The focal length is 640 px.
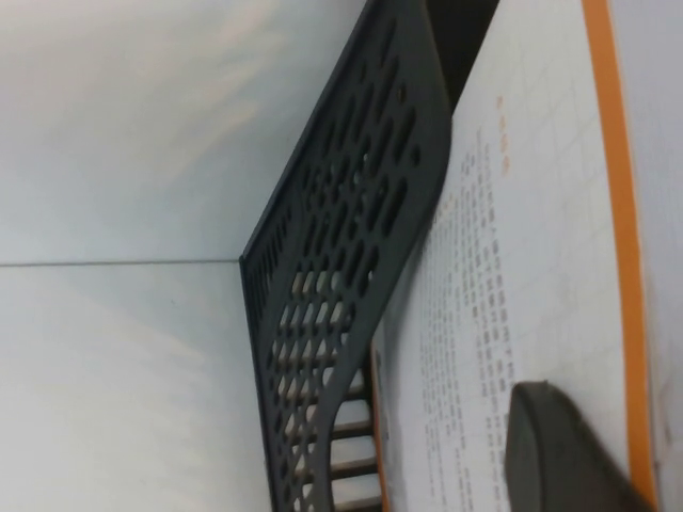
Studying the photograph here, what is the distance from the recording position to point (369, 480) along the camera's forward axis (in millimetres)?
350

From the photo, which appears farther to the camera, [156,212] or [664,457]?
[156,212]

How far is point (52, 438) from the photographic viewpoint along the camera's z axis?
40.4 cm

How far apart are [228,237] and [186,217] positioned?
4.2 centimetres

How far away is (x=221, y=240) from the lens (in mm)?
419

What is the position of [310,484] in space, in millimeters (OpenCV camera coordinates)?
(-14, 116, 339)

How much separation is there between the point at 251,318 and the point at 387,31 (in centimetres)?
24.7

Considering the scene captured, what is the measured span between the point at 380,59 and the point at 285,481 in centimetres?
25.0

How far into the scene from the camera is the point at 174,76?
274 mm

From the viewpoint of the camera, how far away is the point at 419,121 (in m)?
0.213

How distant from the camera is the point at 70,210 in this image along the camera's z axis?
0.349 meters

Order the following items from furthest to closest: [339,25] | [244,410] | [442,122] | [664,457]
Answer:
[244,410] > [339,25] > [442,122] > [664,457]

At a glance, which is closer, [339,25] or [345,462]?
[339,25]

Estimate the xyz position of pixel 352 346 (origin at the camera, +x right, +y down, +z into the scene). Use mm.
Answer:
(6, 35, 274)

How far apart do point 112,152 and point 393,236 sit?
156mm

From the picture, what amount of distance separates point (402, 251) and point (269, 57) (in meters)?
0.110

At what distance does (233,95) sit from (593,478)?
0.250 meters

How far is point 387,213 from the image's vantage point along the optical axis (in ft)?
0.785

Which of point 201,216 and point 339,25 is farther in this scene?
point 201,216

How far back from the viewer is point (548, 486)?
0.078 meters

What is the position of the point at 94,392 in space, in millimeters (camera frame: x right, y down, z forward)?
(-159, 83, 425)

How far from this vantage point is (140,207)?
1.185 ft

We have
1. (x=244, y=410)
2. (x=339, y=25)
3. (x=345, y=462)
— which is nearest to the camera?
(x=339, y=25)
